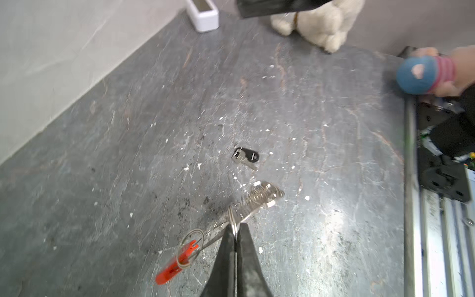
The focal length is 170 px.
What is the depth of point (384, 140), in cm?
34.1
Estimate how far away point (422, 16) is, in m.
0.43
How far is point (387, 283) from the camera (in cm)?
23.5
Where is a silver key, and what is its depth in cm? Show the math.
Pixel: (240, 158)
Edge pixels: (234, 153), (256, 168)
Apparent size = sqrt((256 - 234)^2 + (168 - 153)^2) = 27 px
True size ≈ 5.0 cm
Distance = focal length * true size / apparent size = 170 * 5.0 / 27 = 31.5 cm
